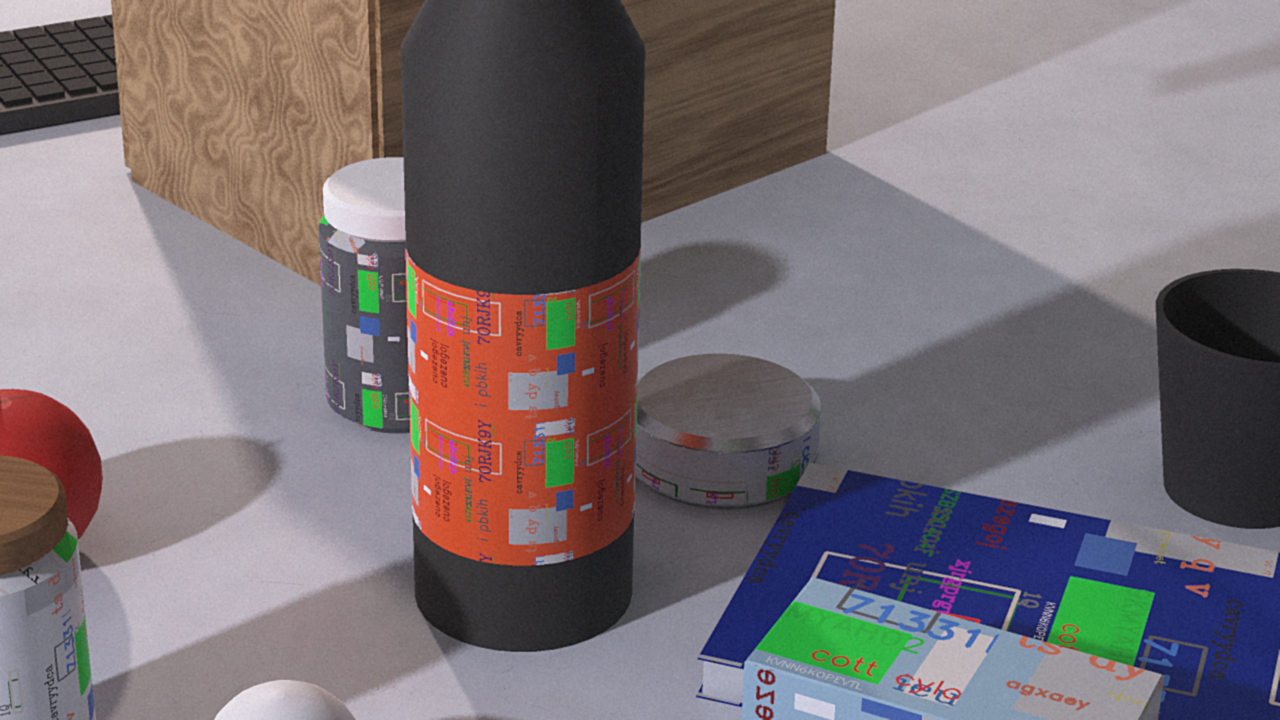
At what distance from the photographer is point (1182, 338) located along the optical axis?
3.312 ft

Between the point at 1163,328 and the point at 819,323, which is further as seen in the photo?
the point at 819,323

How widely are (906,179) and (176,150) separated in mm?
400

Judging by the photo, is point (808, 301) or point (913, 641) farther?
point (808, 301)

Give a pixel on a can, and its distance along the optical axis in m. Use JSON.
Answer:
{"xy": [725, 430], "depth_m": 1.036}

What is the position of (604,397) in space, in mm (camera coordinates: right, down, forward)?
(-13, 14, 911)

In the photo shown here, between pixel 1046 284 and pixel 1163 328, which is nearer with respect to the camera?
pixel 1163 328

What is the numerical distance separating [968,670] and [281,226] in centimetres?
53.8

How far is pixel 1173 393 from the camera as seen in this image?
1.030m

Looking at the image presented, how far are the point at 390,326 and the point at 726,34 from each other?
1.048 ft

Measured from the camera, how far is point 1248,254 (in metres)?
1.285

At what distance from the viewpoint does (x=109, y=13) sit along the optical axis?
5.148 ft

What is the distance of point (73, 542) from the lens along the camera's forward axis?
82.8 cm

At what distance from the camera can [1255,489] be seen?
3.375ft

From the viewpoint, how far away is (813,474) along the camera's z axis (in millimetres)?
1038

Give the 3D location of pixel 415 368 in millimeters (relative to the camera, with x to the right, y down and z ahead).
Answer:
(-84, 3, 920)

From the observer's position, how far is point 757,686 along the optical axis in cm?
82.4

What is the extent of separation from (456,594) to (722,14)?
453 mm
